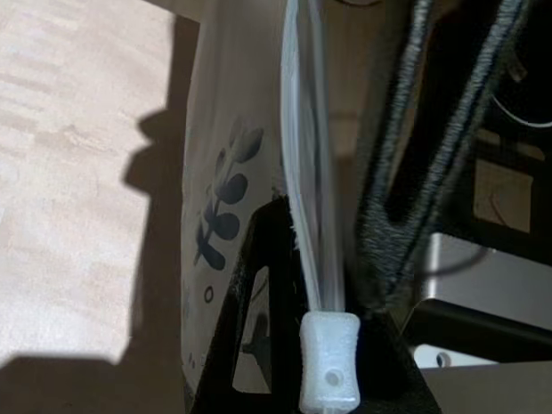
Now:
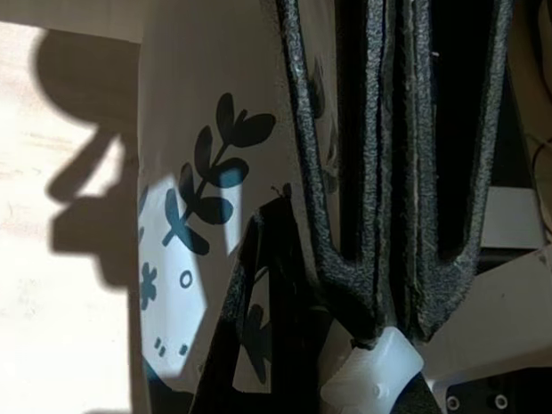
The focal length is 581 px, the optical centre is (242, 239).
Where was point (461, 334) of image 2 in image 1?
out of view
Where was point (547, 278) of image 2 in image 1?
out of view
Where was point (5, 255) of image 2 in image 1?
[84, 234]
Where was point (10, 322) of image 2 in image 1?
[76, 304]
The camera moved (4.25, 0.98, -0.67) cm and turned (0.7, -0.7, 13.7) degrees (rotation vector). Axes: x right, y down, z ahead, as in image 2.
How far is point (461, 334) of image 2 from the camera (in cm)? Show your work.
In image 1: out of view, so can't triangulate
Estimated depth ≈ 30.8 cm
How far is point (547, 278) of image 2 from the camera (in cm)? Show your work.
In image 1: out of view, so can't triangulate
Estimated depth ≈ 24.4 cm
